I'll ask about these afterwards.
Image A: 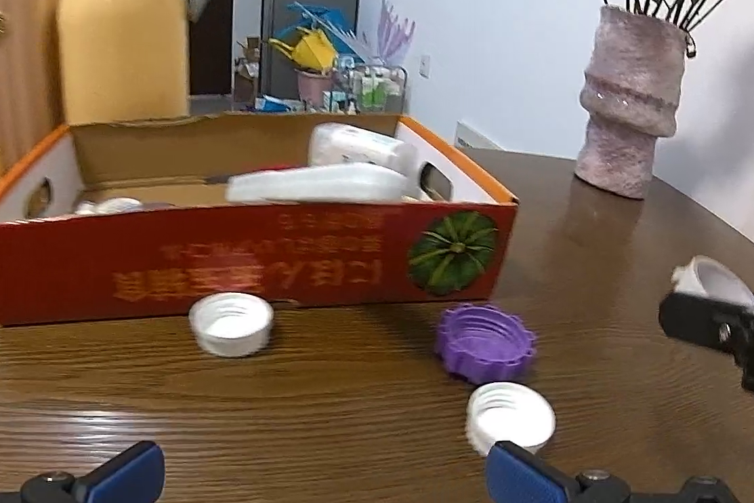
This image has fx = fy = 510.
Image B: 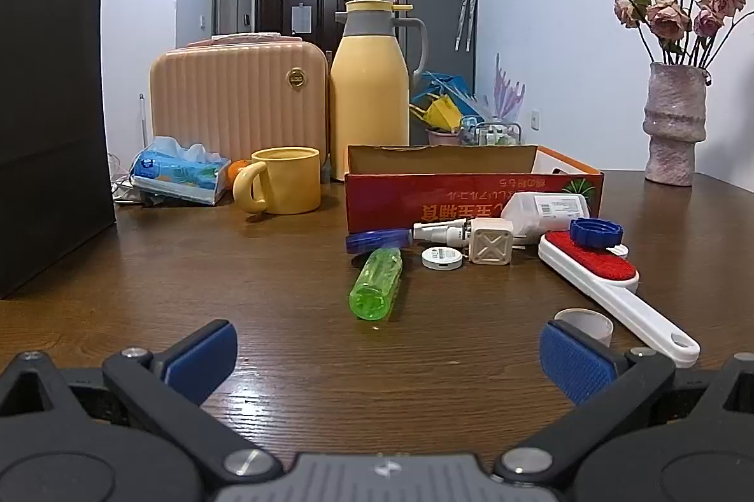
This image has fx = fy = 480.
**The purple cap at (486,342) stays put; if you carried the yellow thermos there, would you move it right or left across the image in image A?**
right

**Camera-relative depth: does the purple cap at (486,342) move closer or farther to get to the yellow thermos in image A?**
farther

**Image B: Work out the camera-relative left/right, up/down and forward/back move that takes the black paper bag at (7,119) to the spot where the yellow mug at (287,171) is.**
right by 24.7 cm, down by 4.0 cm, forward by 25.7 cm

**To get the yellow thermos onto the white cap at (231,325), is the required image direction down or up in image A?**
down

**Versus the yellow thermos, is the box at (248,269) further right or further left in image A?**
right

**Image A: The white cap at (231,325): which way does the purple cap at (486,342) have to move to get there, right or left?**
left

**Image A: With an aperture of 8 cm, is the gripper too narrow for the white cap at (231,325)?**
no

